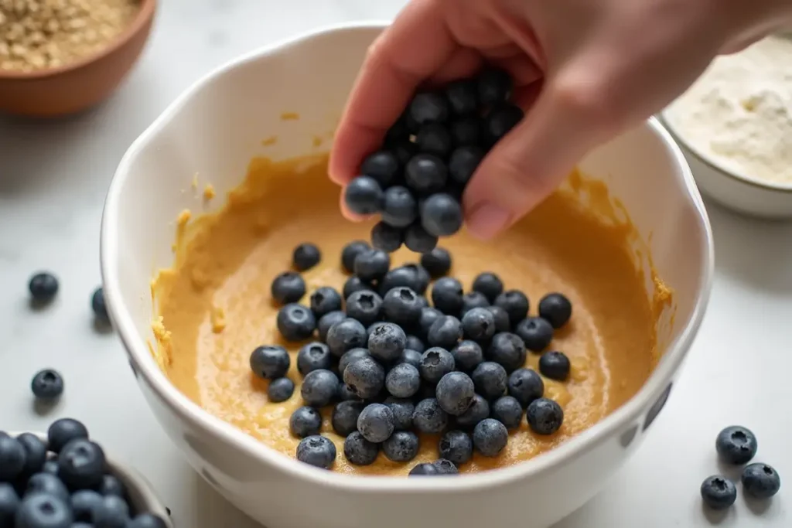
Input: camera to the bowl rim @ (380,482) distance pls
Output: 37.5 cm
Input: Tell me the distance from the viewpoint to pixel (211,318).
Output: 49.5 cm
Input: How far away does the blueberry @ (80,464) sit from the point where this was shot?
Output: 40.3 cm
